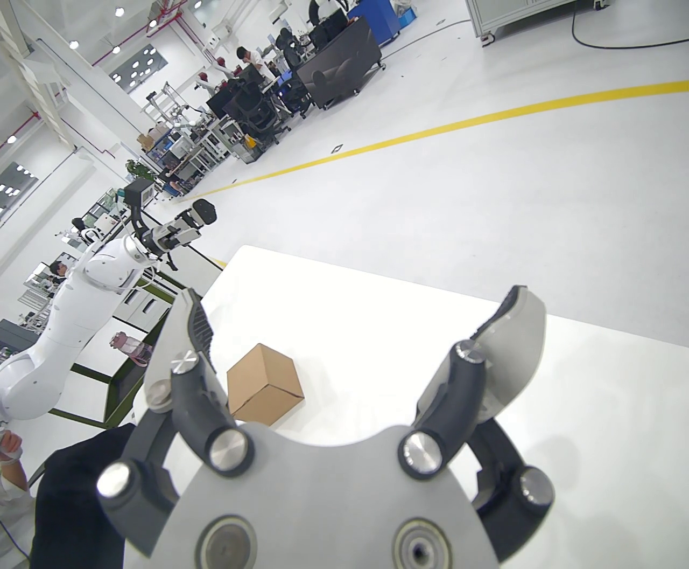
Which is at less depth: the spot at pixel (399, 57) or the spot at pixel (174, 69)?
The spot at pixel (399, 57).
Is the spot at pixel (412, 376) located more distant from the camera compared to the spot at pixel (590, 238)? Write 1 for yes and 0 for no.
0
please estimate depth for the spot at pixel (264, 120)
12.1 feet.
What distance separates the spot at pixel (596, 76) from the camera?
4.1 feet.
Does the gap between the lens and the spot at pixel (241, 401) exceed 0.7 feet? Write 1 for yes and 0 for no.
1
If I drew a straight line from the spot at pixel (399, 57) to the spot at pixel (241, 401), how long would it be?
14.9 feet.
